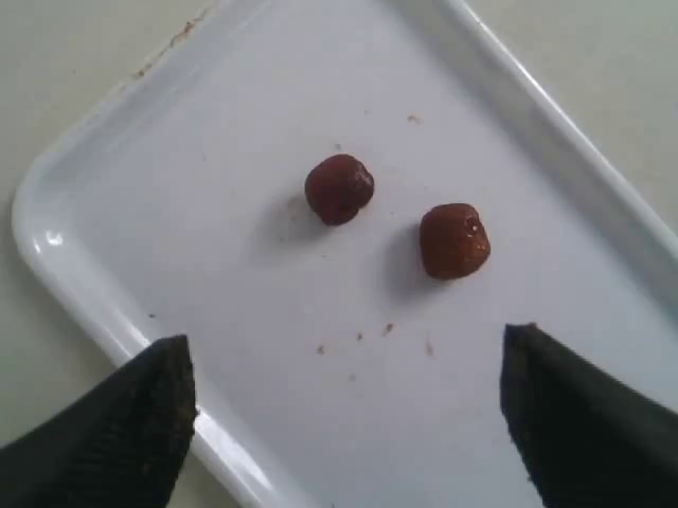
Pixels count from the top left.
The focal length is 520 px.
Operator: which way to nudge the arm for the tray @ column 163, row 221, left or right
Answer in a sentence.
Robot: The side of the gripper that the tray @ column 163, row 221 is on is the left.
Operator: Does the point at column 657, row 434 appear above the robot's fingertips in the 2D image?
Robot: No.
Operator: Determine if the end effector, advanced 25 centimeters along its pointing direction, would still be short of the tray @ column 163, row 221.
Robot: no
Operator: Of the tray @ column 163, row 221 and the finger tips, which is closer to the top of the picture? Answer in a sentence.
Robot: The tray @ column 163, row 221 is closer to the top edge than the finger tips.
